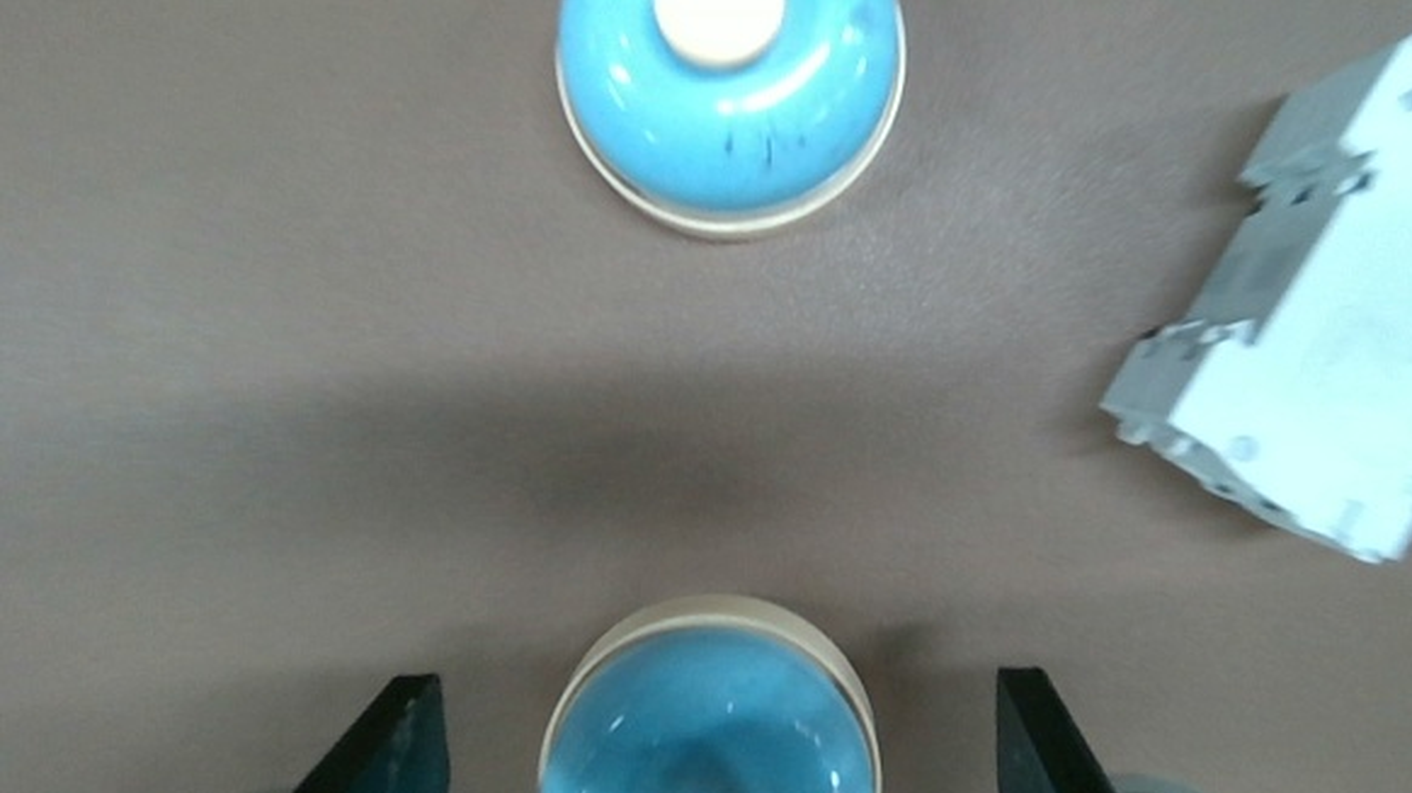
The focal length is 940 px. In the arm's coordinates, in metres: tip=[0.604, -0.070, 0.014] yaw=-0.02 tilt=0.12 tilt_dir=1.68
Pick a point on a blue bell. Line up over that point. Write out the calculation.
Blue bell: pixel (707, 782)
Where the gripper would land: (719, 689)
Gap right in the image: about -0.001 m
Gap up in the image: about -0.010 m
Image right, in the arm's axes = (cos(yaw), sin(yaw)) = (cos(-0.02), sin(-0.02)) = (1.000, -0.020)
Image up, in the arm's axes = (-sin(yaw), cos(yaw)) = (0.020, 1.000)
Move = gap right * image right + gap up * image up = -0.001 * (1.000, -0.020) + (-0.010) * (0.020, 1.000) = (-0.001, -0.010) m
New position = tip + move = (0.604, -0.070) + (-0.001, -0.010) = (0.603, -0.080) m
Length of the move = sqrt((-0.001)^2 + (-0.010)^2) = 0.010 m
Lined up before the move (within 0.02 m)? 0.010 < 0.02, so yes
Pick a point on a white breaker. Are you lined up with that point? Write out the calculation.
White breaker: pixel (1357, 335)
Where the gripper would land: (719, 689)
Gap right in the image: about 0.104 m
Gap up in the image: about 0.060 m
Image right, in the arm's axes = (cos(yaw), sin(yaw)) = (cos(-0.02), sin(-0.02)) = (1.000, -0.020)
Image up, in the arm's axes = (-sin(yaw), cos(yaw)) = (0.020, 1.000)
Move = gap right * image right + gap up * image up = 0.104 * (1.000, -0.020) + 0.060 * (0.020, 1.000) = (0.105, 0.058) m
New position = tip + move = (0.604, -0.070) + (0.105, 0.058) = (0.709, -0.012) m
Length of the move = sqrt(0.105^2 + 0.058^2) = 0.120 m
Lined up (within 0.02 m)? 0.120 >= 0.02, so no
